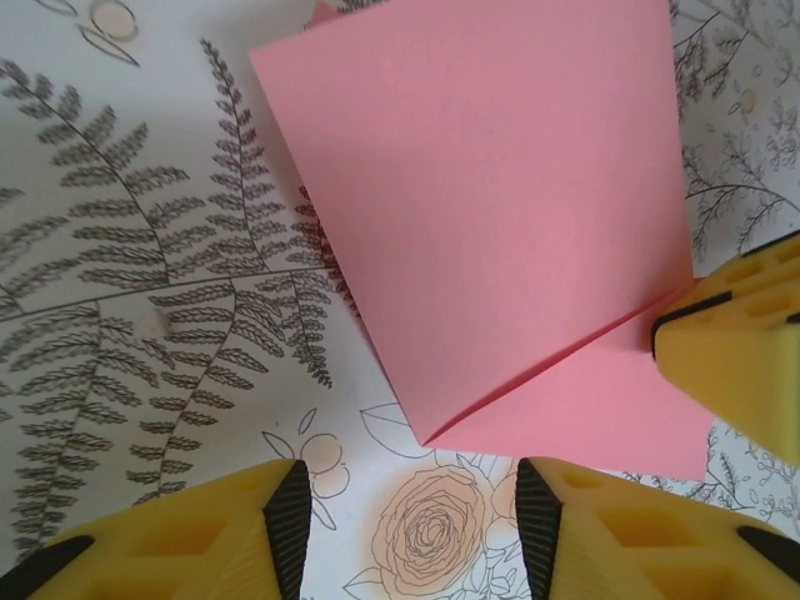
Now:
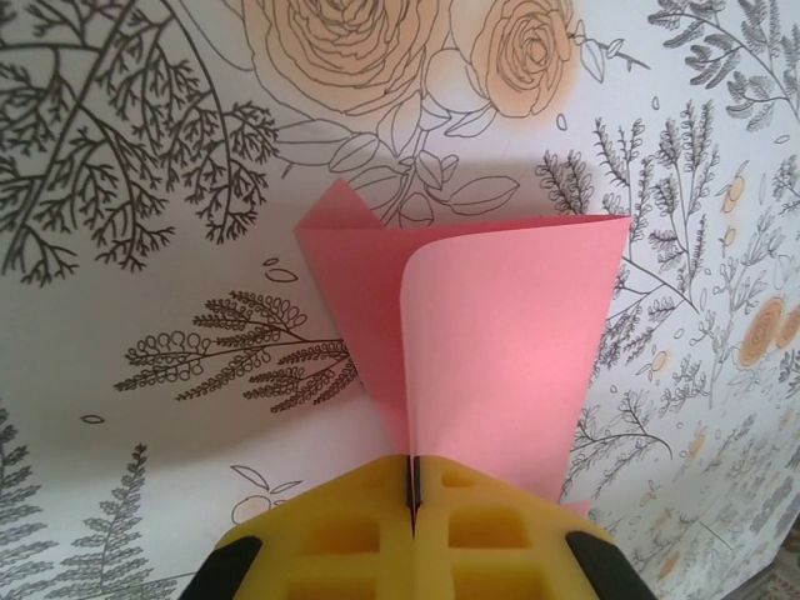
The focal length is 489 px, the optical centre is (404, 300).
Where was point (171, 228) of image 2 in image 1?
out of view
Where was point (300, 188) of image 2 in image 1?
out of view
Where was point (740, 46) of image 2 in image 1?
out of view
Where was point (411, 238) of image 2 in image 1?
out of view
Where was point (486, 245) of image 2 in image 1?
out of view
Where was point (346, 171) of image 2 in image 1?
out of view
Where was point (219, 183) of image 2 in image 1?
out of view
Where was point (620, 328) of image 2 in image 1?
[691, 58]
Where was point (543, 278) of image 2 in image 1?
out of view
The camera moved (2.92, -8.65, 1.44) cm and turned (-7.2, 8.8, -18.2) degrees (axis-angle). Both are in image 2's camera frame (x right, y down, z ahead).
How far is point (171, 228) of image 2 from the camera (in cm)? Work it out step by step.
Match in image 1: out of view, so can't triangulate
Depth ~ 7.7 cm
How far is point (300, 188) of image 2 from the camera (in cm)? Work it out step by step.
Match in image 1: out of view, so can't triangulate
Depth ~ 8.7 cm
